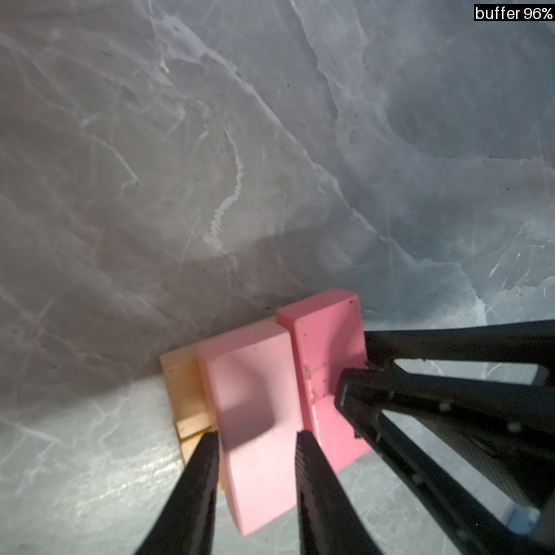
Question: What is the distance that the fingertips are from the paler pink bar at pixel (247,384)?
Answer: About 0.018 m

